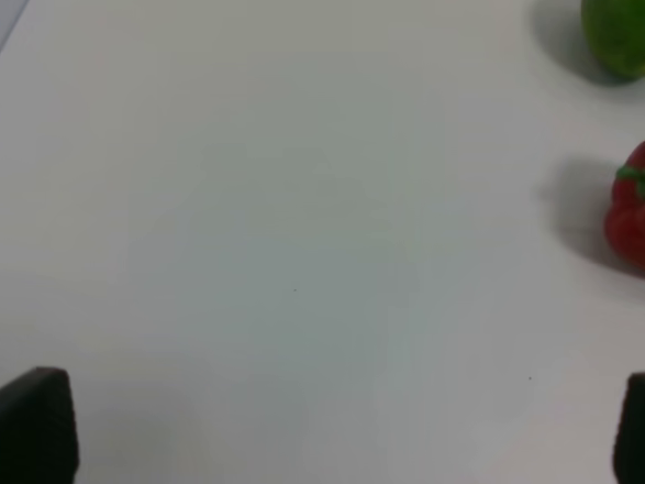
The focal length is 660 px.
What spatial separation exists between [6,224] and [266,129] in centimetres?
17.1

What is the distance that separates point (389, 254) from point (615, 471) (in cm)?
28.2

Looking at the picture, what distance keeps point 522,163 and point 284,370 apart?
210 millimetres

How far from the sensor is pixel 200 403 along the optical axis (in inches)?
13.93

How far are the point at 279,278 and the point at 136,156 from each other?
0.128 metres

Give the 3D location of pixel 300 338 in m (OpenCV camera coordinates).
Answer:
(-0.012, 0.054, 0.375)

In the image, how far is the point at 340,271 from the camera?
1.304 feet

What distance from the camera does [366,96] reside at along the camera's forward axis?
46.8 cm

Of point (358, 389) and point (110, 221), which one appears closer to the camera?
point (358, 389)

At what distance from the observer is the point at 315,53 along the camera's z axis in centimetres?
48.6

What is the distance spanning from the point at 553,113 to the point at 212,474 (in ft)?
1.062

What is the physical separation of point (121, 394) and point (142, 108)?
0.647 feet

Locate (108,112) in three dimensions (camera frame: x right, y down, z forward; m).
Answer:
(-0.143, -0.086, 0.450)

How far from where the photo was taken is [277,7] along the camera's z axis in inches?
20.00

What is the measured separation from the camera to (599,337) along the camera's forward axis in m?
0.380

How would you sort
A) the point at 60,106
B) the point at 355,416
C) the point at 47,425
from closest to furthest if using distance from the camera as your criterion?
1. the point at 47,425
2. the point at 355,416
3. the point at 60,106

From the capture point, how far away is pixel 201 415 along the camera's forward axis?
13.81 inches

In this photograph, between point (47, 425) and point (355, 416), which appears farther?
point (355, 416)

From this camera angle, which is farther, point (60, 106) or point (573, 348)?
point (60, 106)

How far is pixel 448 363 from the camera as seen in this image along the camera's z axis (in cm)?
36.9

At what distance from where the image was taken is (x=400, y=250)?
1.333ft

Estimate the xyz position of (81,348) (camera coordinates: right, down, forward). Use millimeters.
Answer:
(-132, 58, 367)

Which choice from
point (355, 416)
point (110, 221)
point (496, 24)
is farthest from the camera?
point (496, 24)
